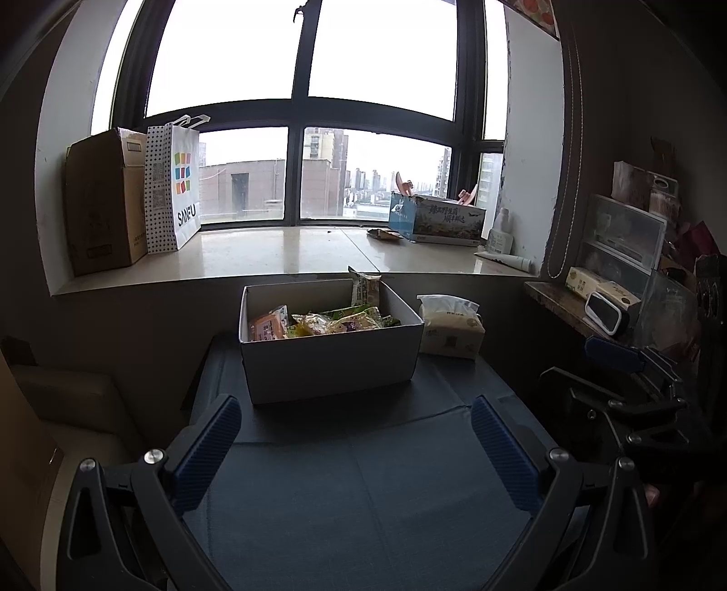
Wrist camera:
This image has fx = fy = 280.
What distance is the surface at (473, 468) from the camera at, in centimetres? About 33.2 cm.
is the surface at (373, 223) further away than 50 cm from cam Yes.
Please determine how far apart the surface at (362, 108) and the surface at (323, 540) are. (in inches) About 48.6 in.
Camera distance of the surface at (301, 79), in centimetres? About 75.9 cm.
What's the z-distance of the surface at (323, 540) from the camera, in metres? About 0.235 m.
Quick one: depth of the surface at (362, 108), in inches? About 34.4 in.
